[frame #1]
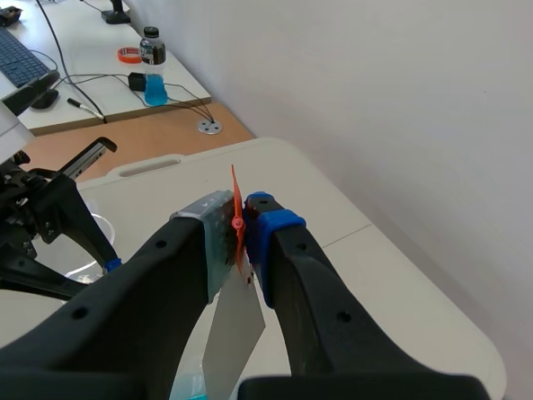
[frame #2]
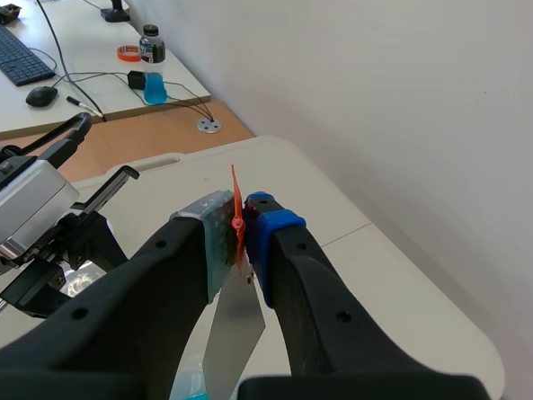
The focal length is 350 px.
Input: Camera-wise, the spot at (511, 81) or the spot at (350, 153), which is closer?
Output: the spot at (511, 81)
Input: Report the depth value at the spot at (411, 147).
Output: 62.9cm
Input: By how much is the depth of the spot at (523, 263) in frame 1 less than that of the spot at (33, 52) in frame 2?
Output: 64.9cm
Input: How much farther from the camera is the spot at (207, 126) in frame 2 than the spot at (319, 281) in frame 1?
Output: 97.5cm
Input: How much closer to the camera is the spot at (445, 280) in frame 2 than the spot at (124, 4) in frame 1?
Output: 91.3cm
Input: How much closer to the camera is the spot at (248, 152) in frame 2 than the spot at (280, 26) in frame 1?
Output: 16.4cm
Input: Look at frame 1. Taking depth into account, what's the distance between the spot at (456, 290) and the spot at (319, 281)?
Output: 67.8cm
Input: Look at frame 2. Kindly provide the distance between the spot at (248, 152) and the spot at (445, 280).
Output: 44.3cm
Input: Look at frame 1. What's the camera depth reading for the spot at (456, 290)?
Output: 64.1cm
